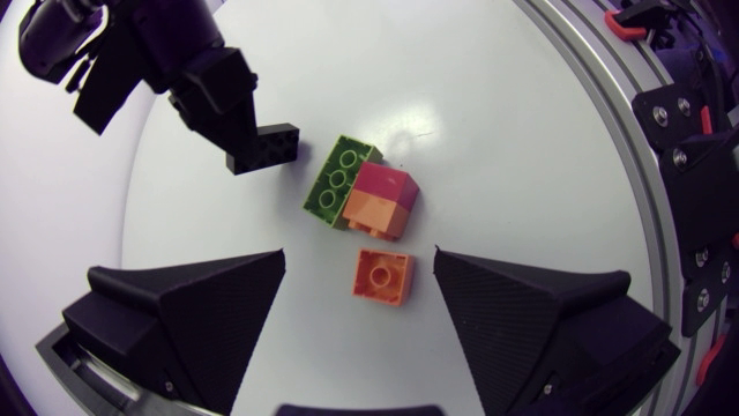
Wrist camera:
As far as I can tell, the table at 485,93 is 17.4 centimeters from the camera.
The image puts the loose orange brick at 382,277 at a depth of 15.5 centimeters.
In camera coordinates, pixel 447,283 has a depth of 9.9 centimeters.
Pixel 566,292 is at a depth of 4.0 centimeters.
The depth of pixel 368,322 is 16.5 centimeters.
In this photo, of pixel 531,210 and pixel 305,372, the more distant one is pixel 305,372.
The distance of the table at 485,93 from the loose orange brick at 382,277 is about 15.3 centimeters.
